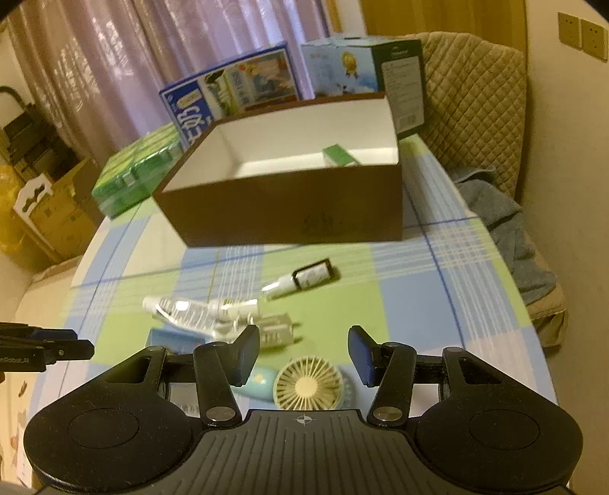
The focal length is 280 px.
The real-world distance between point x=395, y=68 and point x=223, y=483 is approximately 559 mm.
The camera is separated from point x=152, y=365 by 74 mm.
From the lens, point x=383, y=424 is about 54 mm away.
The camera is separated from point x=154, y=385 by 63 mm.
